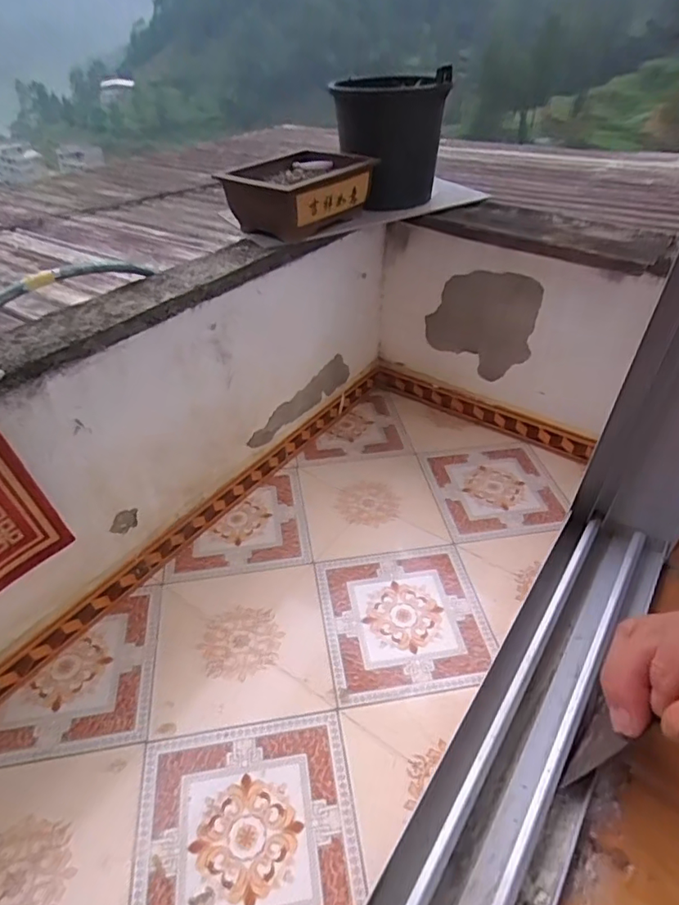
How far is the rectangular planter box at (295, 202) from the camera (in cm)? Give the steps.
Edge pixels: (227, 202), (377, 161)
Real size ≈ 44.2 cm
Size in pixels = √((377 − 227)² + (202 − 161)²) = 156 px
Focal length ≈ 530 px
Depth = focal length × real size / size in pixels = 530 × 44.2 / 156 = 150.2 cm
